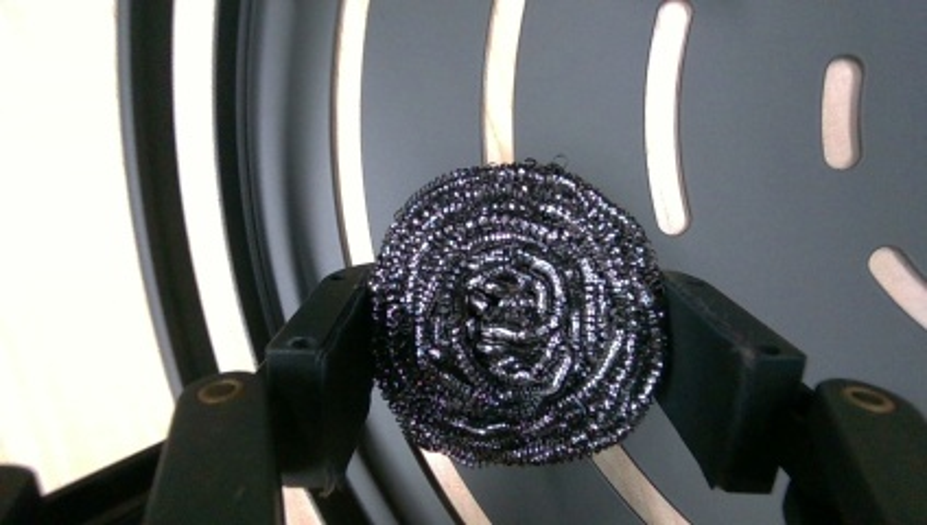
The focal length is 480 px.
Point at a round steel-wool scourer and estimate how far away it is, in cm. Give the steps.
Location: (519, 344)
Endpoints: (508, 164), (528, 463)
Span in pixels = √((528 - 508)² + (463 - 164)²) = 300 px
Physical span ≈ 5.2 cm
Distance = focal length × physical span / span in pixels = 480 × 5.2 / 300 = 8.3 cm
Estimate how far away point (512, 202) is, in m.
0.08
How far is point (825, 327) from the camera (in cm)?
11.8
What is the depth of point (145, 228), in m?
0.14
